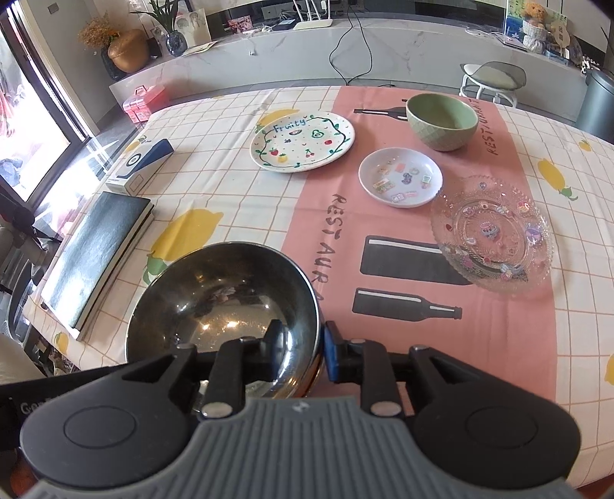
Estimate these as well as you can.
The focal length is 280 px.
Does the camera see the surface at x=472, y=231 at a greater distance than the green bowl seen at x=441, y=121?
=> no
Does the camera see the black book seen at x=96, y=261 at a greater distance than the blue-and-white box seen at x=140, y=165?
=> no
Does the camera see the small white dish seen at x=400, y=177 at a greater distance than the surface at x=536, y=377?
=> yes
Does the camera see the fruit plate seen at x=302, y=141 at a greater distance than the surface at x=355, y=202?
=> yes
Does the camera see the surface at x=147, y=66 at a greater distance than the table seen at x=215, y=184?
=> yes
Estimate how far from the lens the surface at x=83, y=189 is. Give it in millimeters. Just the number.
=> 1463
